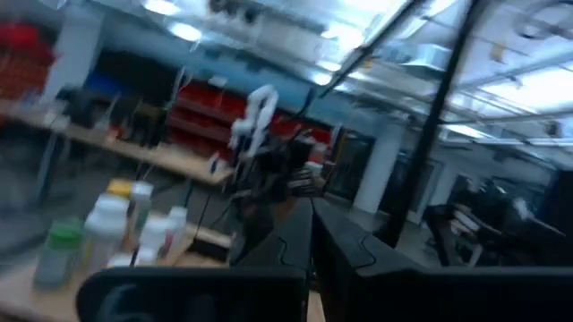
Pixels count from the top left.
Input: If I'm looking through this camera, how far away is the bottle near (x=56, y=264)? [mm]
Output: 439 mm
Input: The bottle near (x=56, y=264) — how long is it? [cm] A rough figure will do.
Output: 10 cm
